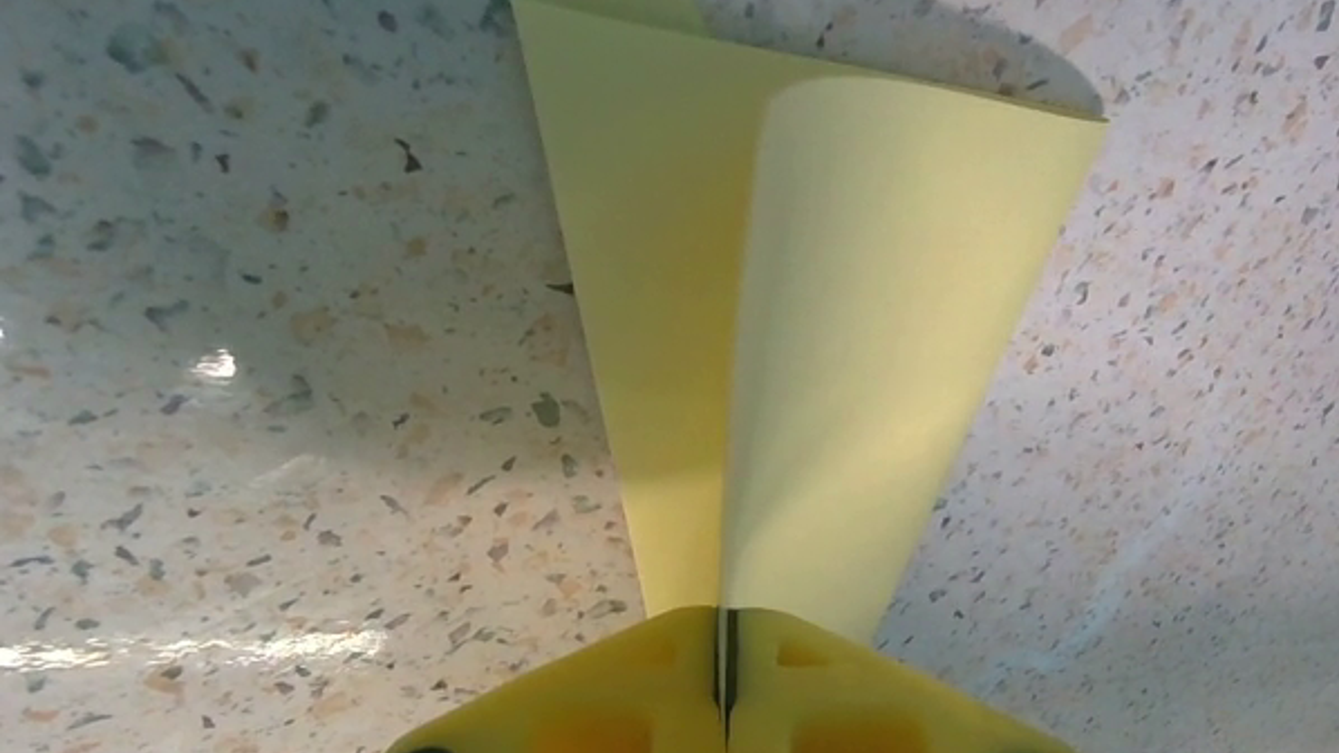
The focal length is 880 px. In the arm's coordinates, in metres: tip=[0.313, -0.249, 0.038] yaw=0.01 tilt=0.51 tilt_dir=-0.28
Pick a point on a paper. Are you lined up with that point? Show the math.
Paper: at (903, 211)
Going straight down, the gripper lands at: (631, 492)
Offset right in the picture ≈ 0.039 m
Offset up in the picture ≈ 0.032 m
Picture right, in the arm's axes = (cos(yaw), sin(yaw)) = (cos(0.01), sin(0.01)) = (1.000, 0.010)
Picture up, in the arm's axes = (-sin(yaw), cos(yaw)) = (-0.010, 1.000)
Move = offset right × picture right + offset up × picture up = 0.039 × (1.000, 0.010) + 0.032 × (-0.010, 1.000) = (0.039, 0.032) m
Target = tip + move = (0.313, -0.249) + (0.039, 0.032) = (0.352, -0.217) m
Distance to move = √(0.039² + 0.032²) = 0.050 m
Lined up (within 0.02 m)? 0.050 ≥ 0.02, so no
